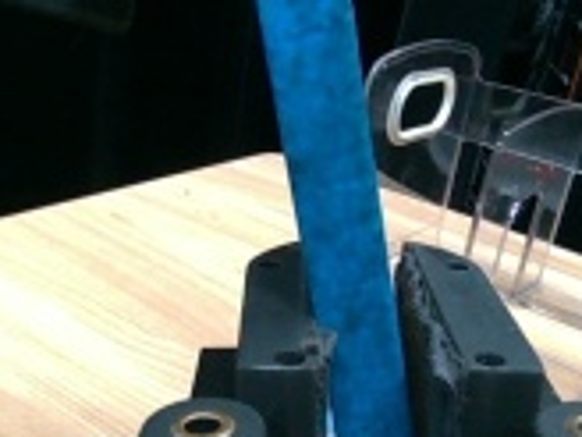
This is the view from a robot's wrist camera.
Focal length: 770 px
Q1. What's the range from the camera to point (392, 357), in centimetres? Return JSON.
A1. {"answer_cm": 8.6}

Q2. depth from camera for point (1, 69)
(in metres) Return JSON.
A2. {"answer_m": 1.249}

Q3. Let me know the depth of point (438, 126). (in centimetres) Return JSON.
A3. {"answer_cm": 49.5}

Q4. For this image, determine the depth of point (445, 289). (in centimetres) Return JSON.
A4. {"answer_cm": 9.3}

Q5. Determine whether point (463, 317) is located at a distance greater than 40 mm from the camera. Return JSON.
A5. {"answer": true}

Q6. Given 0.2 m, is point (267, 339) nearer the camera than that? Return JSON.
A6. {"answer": true}

